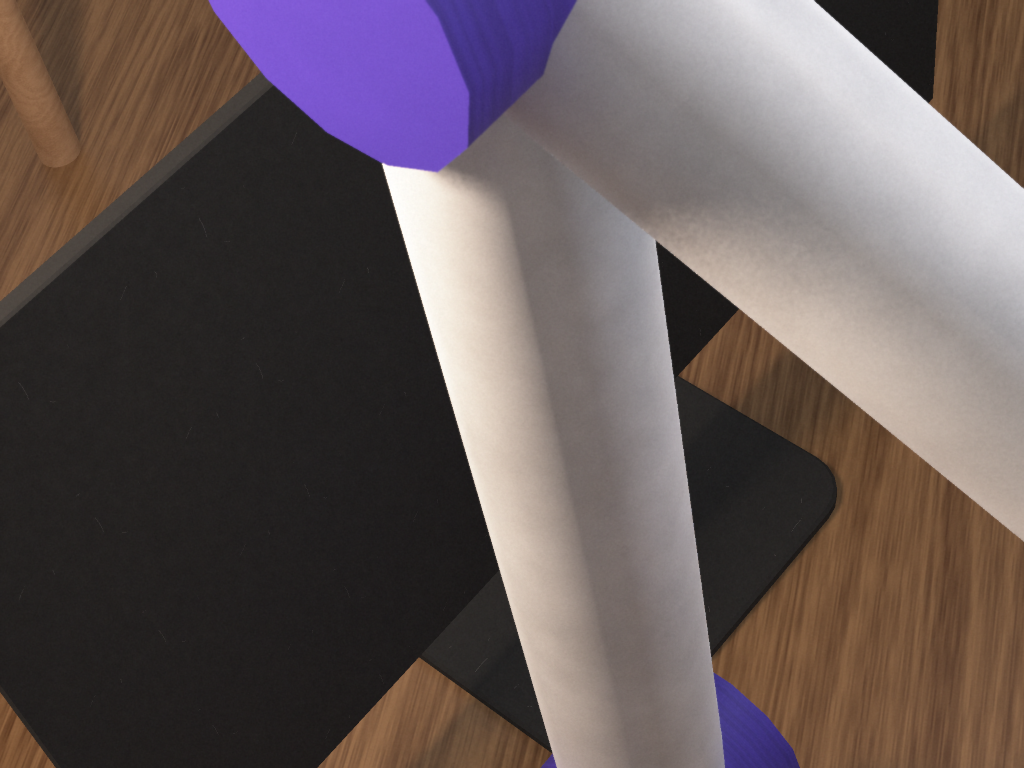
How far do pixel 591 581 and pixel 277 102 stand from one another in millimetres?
201

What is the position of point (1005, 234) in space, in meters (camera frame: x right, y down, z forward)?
(0.108, -0.033, 0.434)

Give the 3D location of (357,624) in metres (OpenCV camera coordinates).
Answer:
(-0.069, 0.107, 0.886)

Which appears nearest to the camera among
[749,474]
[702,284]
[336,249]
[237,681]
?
[336,249]

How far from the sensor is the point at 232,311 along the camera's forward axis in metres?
0.70

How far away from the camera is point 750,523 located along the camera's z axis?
1061mm

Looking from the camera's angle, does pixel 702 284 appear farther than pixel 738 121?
Yes

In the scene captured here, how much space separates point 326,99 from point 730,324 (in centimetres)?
74.5

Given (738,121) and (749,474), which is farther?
(749,474)

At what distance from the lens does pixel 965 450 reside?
45.1 centimetres

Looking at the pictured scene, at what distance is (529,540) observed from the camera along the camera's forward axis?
1.882 ft

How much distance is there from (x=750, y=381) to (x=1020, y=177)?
0.710 feet

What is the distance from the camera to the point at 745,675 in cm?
102.0

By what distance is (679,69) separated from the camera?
1.330 feet

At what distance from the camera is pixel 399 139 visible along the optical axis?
0.42 metres

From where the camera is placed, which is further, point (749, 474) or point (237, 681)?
point (749, 474)

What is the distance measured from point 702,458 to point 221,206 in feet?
1.56

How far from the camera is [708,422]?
1102 mm

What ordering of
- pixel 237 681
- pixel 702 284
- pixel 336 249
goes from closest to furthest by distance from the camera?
1. pixel 336 249
2. pixel 237 681
3. pixel 702 284

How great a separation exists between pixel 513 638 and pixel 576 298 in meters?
0.58

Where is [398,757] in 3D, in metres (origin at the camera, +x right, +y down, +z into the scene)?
(-0.058, 0.191, 1.019)

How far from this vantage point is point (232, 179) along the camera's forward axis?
0.67 meters

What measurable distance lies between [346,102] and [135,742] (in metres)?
0.44
